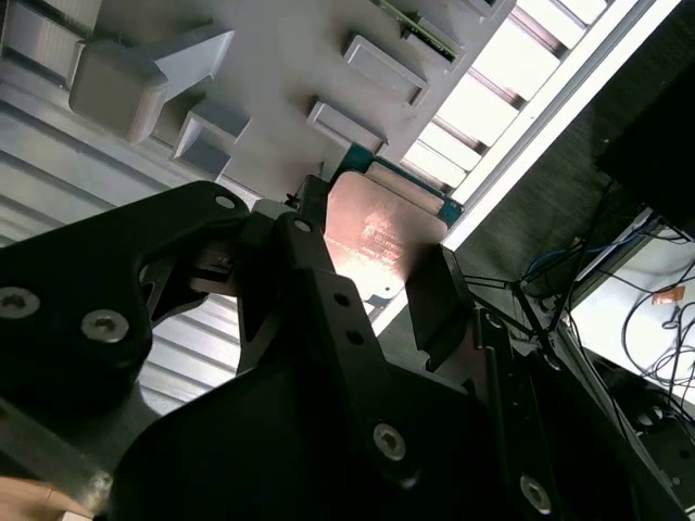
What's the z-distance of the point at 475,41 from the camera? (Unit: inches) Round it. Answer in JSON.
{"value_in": 11}

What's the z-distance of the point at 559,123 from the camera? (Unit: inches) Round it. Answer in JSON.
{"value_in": 12}

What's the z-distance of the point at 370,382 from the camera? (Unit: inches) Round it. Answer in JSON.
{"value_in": 3}

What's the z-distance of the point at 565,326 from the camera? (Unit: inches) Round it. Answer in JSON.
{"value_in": 44}

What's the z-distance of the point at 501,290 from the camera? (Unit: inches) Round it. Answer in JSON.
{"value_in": 52}

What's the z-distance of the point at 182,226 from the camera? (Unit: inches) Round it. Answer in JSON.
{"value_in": 4}

